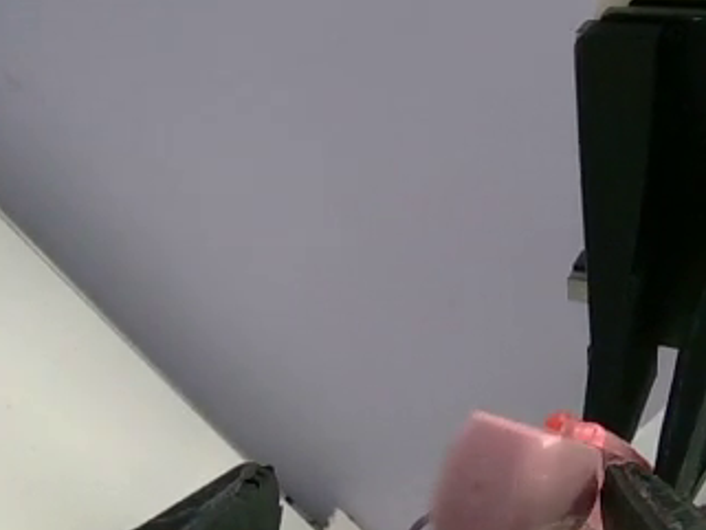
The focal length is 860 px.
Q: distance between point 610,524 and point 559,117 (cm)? 66.2 cm.
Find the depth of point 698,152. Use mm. 210 mm.
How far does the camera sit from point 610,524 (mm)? 131 mm.
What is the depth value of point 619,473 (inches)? 5.0 in.
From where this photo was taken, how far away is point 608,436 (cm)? 15.3 cm.
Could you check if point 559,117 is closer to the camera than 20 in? No.
